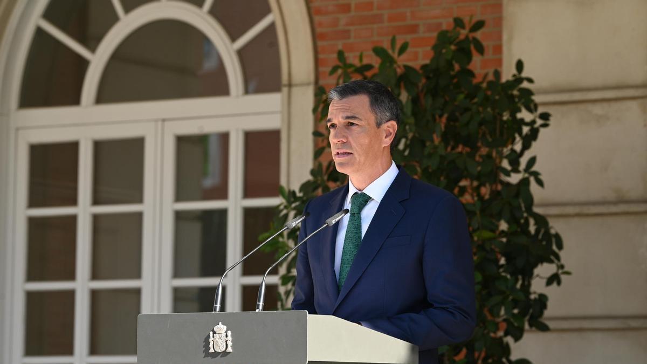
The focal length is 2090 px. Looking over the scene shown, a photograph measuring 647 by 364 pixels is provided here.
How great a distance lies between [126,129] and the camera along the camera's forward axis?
12.2 meters

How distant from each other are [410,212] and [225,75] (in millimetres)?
7101

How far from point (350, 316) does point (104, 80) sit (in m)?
7.91

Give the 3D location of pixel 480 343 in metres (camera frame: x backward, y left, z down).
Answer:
(-8.11, -0.61, 0.63)

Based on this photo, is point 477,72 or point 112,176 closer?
point 477,72

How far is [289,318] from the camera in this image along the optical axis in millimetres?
3668

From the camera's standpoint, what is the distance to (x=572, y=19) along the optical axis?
9.79 meters

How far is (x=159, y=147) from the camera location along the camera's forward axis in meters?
12.0

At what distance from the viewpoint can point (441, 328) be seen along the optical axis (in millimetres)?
4523

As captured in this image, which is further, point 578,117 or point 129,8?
point 129,8

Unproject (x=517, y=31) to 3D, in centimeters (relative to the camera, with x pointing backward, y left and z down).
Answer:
(-995, -93, -72)

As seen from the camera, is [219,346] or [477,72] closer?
[219,346]

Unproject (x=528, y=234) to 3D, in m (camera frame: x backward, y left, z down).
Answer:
(-8.41, -0.83, 0.21)

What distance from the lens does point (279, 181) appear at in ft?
37.6

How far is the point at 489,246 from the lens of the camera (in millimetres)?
8125

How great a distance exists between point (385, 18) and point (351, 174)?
5678mm

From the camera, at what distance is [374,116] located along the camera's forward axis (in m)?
5.07

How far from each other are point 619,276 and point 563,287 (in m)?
0.29

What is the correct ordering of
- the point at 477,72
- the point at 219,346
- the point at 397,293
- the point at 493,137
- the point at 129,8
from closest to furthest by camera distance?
the point at 219,346, the point at 397,293, the point at 493,137, the point at 477,72, the point at 129,8

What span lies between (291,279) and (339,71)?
2.27 meters

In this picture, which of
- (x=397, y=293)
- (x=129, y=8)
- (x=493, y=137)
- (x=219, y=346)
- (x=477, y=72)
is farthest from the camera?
(x=129, y=8)

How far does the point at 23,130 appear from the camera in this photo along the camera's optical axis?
12.6 meters

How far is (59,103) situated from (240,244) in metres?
1.74
